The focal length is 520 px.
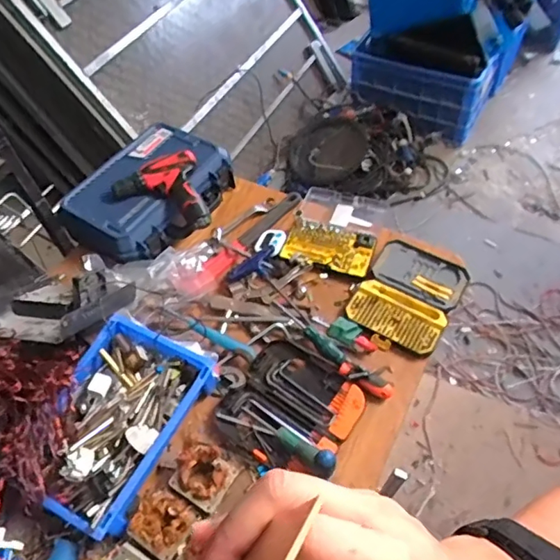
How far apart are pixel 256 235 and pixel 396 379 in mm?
441

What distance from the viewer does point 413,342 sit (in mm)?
988

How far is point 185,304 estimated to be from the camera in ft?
3.298

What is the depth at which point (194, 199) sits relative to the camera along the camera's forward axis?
1.074m

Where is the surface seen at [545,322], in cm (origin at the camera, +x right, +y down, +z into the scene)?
(100.4, 15.9, 193.6)

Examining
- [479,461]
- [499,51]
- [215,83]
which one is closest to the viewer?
[479,461]

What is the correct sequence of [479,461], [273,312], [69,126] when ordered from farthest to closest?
[69,126]
[479,461]
[273,312]

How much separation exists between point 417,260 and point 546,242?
1461 mm

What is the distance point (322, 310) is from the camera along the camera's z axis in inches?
41.62

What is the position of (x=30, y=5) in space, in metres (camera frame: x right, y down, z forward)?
(-0.779, -0.858, 1.635)

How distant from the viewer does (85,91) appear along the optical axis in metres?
1.743

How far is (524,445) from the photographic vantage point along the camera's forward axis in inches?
62.38

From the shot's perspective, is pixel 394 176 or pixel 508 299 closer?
pixel 508 299

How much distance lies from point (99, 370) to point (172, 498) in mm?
246

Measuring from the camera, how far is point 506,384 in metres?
1.754

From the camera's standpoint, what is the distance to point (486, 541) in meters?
0.270

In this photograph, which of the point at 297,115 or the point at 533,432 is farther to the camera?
the point at 297,115

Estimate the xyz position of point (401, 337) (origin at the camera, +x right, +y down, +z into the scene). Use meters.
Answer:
(0.235, 0.110, 0.992)

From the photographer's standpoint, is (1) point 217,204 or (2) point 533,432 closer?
(1) point 217,204

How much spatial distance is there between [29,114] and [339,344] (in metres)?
1.585

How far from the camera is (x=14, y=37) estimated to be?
170.8 centimetres

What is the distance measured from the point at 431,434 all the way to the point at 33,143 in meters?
1.809

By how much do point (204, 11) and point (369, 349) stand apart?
180.5cm
